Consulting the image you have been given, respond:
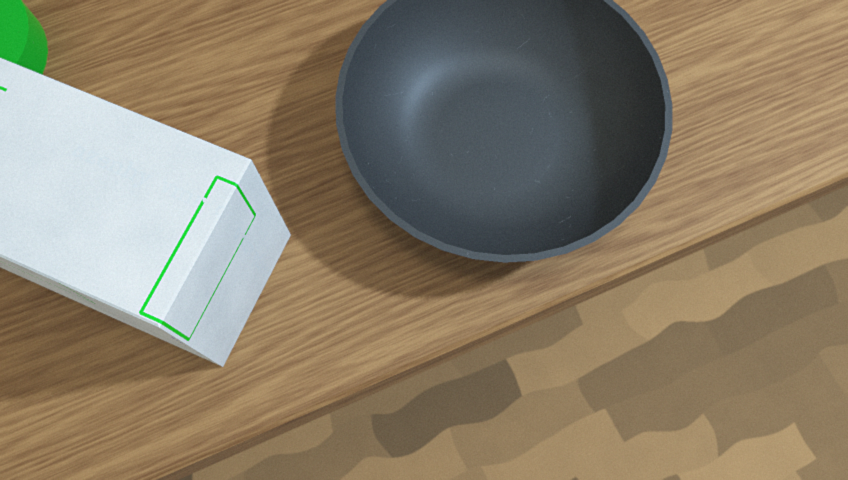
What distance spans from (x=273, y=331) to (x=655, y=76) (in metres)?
0.196

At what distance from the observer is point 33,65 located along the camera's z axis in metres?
0.354

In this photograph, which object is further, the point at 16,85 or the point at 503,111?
the point at 503,111

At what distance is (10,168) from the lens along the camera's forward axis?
258 millimetres

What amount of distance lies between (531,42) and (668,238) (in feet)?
0.363

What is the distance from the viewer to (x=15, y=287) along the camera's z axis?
329 mm

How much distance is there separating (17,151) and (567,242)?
0.671 feet

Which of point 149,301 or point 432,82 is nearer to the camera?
point 149,301

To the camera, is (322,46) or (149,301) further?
(322,46)

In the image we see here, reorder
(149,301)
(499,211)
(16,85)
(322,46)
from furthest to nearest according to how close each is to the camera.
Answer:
(322,46)
(499,211)
(16,85)
(149,301)

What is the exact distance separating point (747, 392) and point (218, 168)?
3.181 feet

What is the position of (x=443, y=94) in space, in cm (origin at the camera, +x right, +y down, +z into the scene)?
(0.9, -6.8, 35.4)

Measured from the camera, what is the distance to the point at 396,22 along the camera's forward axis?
0.338m

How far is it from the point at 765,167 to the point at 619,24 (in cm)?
9.5

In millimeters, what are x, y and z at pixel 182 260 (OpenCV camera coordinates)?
(-79, 7, 248)

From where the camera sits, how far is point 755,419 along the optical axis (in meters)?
1.032

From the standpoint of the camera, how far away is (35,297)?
32.8cm

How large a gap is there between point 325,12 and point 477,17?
77 mm

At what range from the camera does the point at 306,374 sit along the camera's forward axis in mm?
317

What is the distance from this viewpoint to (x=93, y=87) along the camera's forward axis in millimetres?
360

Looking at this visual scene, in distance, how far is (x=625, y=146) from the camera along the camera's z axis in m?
0.330

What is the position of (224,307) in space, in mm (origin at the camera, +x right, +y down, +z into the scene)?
(-77, 26, 291)

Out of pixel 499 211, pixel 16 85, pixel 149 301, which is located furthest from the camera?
pixel 499 211
